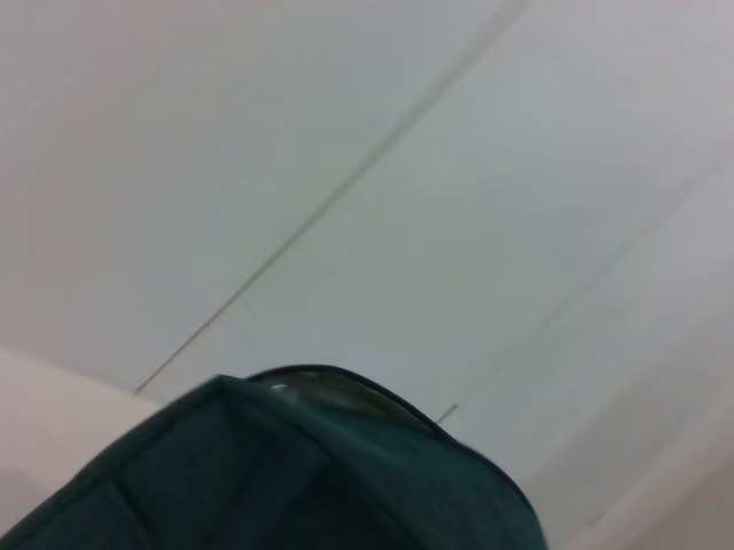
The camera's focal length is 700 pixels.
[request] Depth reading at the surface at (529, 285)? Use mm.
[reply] 731 millimeters
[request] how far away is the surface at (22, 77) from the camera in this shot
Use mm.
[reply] 385 millimeters
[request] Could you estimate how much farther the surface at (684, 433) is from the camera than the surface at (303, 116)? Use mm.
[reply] 757 millimeters
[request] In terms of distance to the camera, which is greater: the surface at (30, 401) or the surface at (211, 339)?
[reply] the surface at (211, 339)
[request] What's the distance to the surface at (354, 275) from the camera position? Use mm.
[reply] 596 millimeters
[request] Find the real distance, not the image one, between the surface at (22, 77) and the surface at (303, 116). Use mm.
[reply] 175 millimeters
